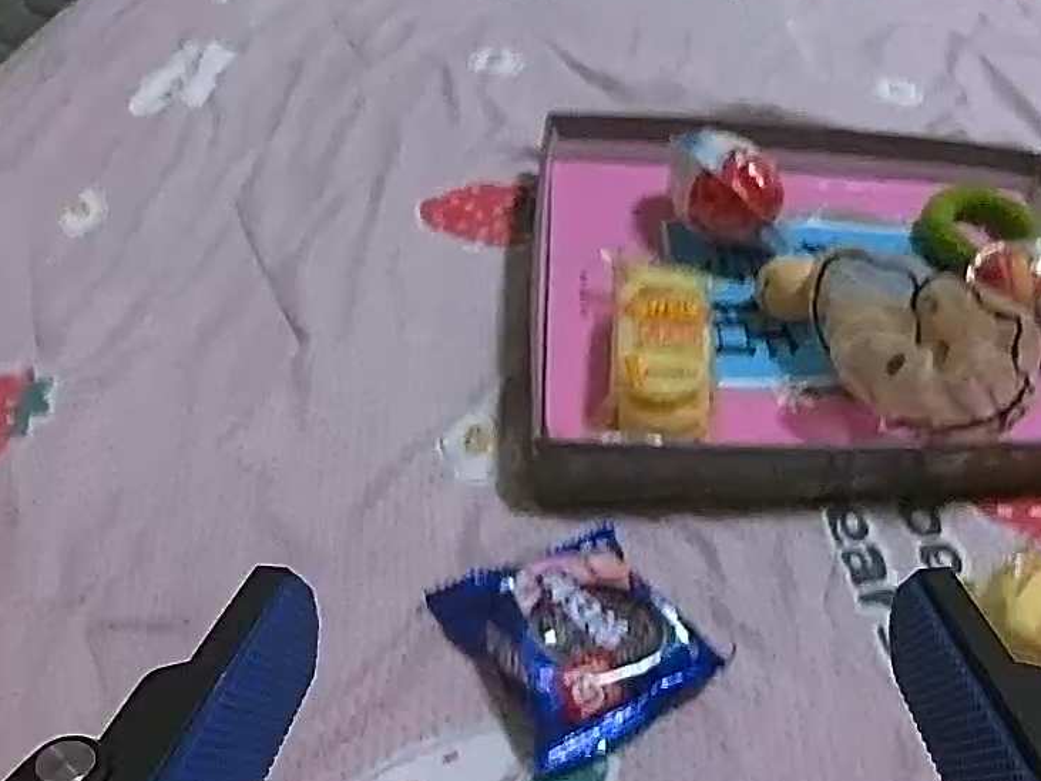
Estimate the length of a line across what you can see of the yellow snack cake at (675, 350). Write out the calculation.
Actual size ≈ 4.0 cm
Endpoints: (611, 347), (712, 352)
Size in pixels = √((712 − 611)² + (352 − 347)²) = 101 px
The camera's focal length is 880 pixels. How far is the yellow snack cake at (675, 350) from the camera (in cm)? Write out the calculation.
Distance from the camera = focal length × actual size / size in pixels = 880 × 4.0 / 101 = 34.9 cm
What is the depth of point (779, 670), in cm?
27.5
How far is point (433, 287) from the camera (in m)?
0.402
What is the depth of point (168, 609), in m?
0.260
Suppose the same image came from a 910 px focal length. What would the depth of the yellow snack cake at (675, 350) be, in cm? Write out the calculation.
Distance from the camera = focal length × actual size / size in pixels = 910 × 4.0 / 101 = 36.0 cm
